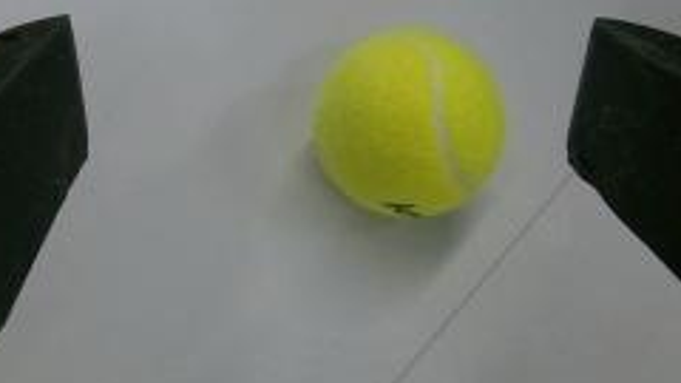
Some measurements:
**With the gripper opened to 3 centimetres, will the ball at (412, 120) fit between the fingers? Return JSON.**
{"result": false}

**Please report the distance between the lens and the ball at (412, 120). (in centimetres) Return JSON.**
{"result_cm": 19.0}

